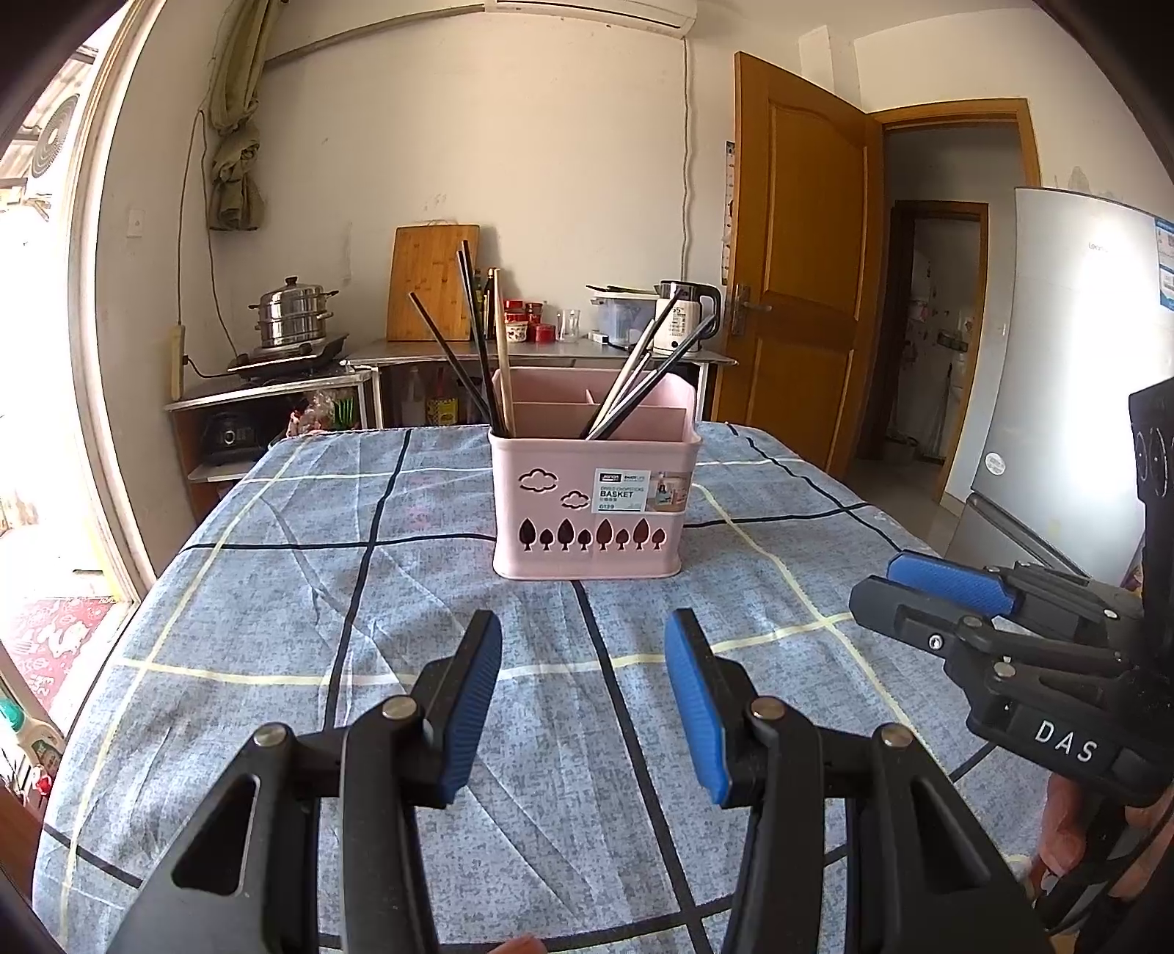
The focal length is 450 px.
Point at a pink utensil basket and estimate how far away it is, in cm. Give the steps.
Location: (580, 508)
Opposite edges: (493, 473), (692, 473)
Size in pixels = 692 - 493 = 199 px
True size ~ 13.8 cm
Distance from the camera = focal length * true size / size in pixels = 450 * 13.8 / 199 = 31.2 cm
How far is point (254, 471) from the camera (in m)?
0.477
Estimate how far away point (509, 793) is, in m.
0.179
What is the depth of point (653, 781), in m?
0.189
